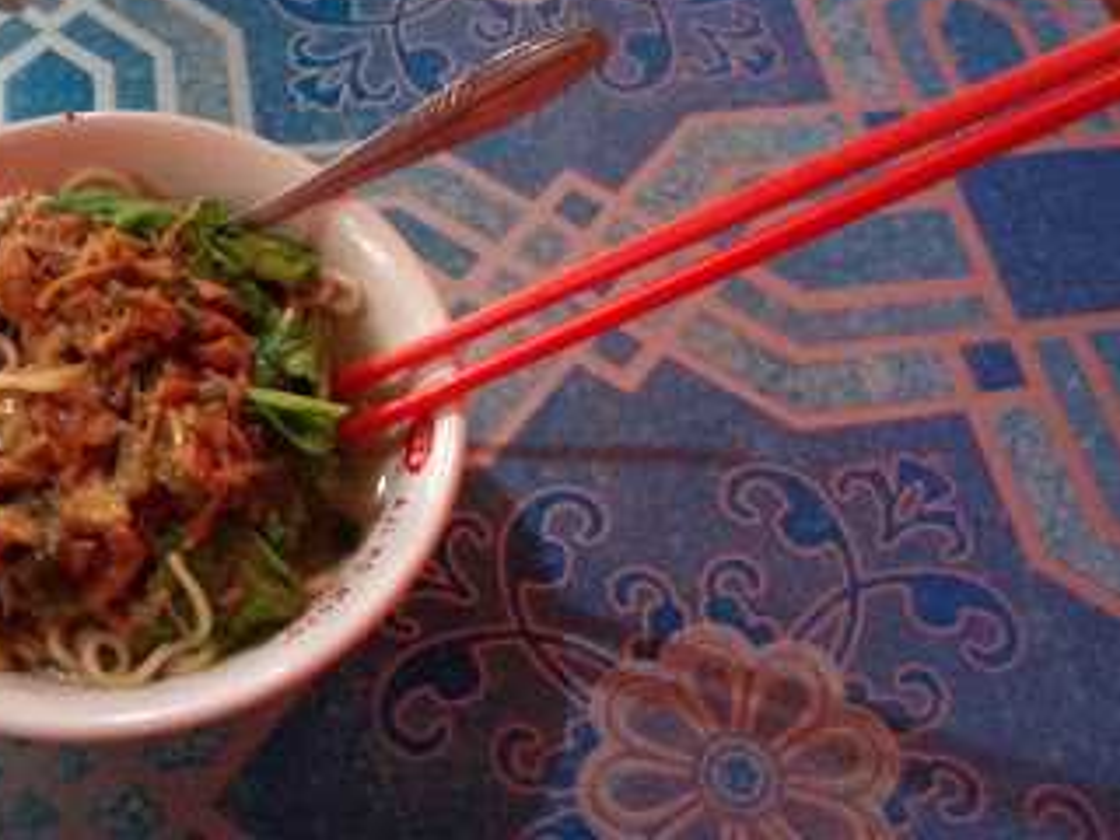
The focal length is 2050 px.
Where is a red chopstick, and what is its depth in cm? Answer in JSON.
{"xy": [817, 176], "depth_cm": 44.2}
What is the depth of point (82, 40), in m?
0.65
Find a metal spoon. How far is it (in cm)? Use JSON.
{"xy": [449, 117], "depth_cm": 48.4}
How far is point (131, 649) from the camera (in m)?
0.47
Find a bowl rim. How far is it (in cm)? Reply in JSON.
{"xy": [26, 715], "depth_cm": 43.2}
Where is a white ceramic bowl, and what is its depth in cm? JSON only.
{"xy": [50, 701], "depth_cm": 43.8}
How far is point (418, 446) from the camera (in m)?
0.48
